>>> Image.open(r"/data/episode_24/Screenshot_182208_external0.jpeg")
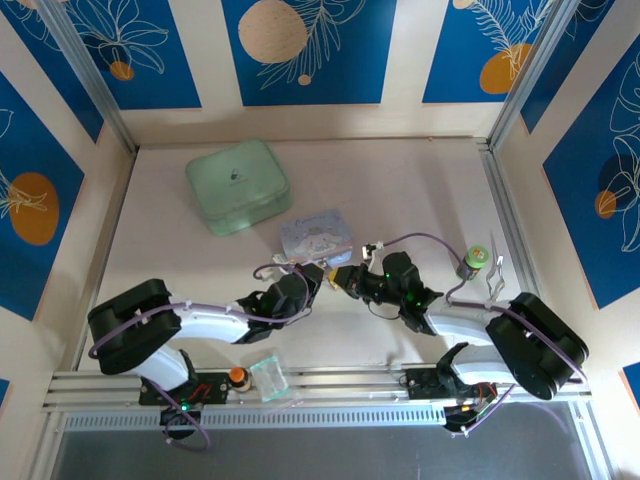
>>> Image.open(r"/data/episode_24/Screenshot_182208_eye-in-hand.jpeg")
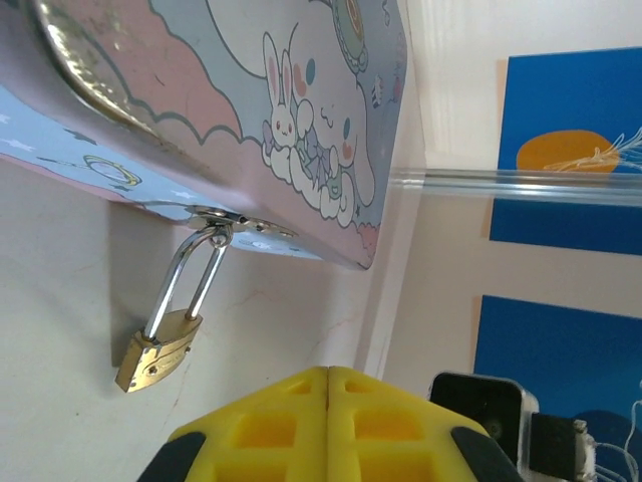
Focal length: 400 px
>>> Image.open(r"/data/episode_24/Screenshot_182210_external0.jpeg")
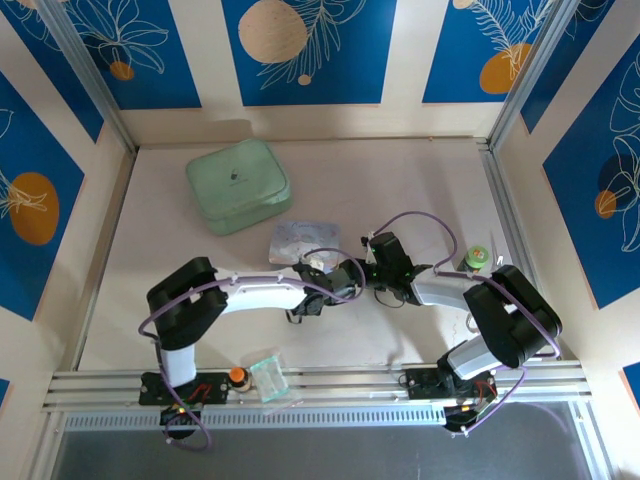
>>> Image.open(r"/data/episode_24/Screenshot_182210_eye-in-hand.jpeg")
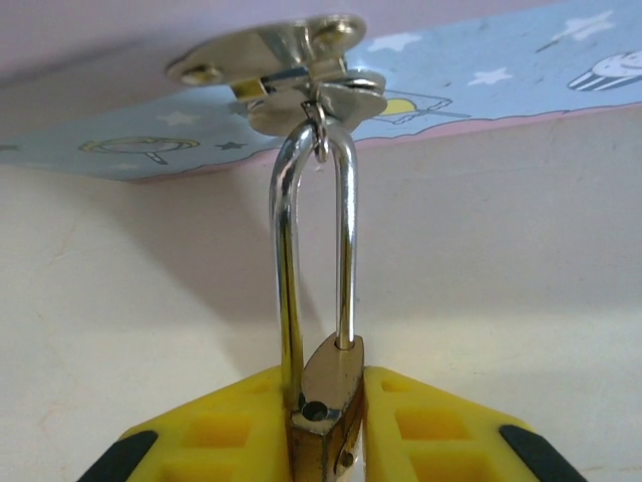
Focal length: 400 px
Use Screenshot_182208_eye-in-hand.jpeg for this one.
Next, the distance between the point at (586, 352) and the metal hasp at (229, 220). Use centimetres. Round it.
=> 68 cm
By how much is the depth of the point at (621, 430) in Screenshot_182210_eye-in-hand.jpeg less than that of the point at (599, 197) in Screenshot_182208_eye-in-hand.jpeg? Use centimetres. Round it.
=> 63 cm
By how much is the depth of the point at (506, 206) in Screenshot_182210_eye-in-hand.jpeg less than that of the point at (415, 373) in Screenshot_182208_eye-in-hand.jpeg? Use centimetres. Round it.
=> 56 cm
